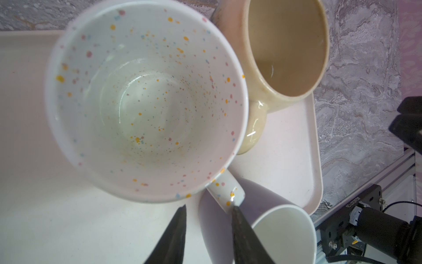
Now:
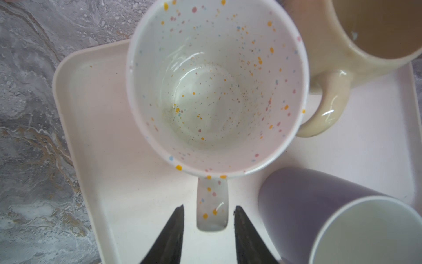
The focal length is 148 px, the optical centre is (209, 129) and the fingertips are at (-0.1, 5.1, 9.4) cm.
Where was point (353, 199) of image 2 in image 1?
[271, 207]
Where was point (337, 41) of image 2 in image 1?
[254, 78]
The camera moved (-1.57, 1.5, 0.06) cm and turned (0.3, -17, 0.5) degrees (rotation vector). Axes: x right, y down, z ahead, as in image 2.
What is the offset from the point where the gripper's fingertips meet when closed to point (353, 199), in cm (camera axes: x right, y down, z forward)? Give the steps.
In image 1: (271, 207)
Lens distortion: small
Corrected for the turn = (271, 207) rotated by (-0.3, 17, -0.5) degrees = (333, 223)
Shift in y = 223 - 199 = 24 px
Pixels from centre = 223 - 129 = 94 px
Depth = (focal length * move down - pixels from centre * move ahead) / shift = (148 * 1.5 - 94 * 0.06) / 24 = (222 - 5.64) / 24 = 216.36 / 24 = 9.0 cm
Right of the camera ≈ 8.8 cm
Down from the camera ≈ 4.0 cm
From the fingertips = (right, down, depth) - fingertips = (8.8, 4.0, 9.0) - (-0.1, 5.1, 9.4) = (8.9, -1.1, -0.4) cm
Is that point where the fingertips would close? no
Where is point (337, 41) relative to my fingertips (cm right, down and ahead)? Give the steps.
In image 1: (254, 78)
Lens distortion: small, but non-square pixels can throw off triangulation
Depth ≈ 8.2 cm
Right of the camera ≈ 7.1 cm
Down from the camera ≈ -4.5 cm
From the fingertips = (right, down, depth) - fingertips = (7.1, -4.5, 8.2) - (-0.1, 5.1, 9.4) = (7.2, -9.6, -1.2) cm
Is that point where the fingertips would close? no
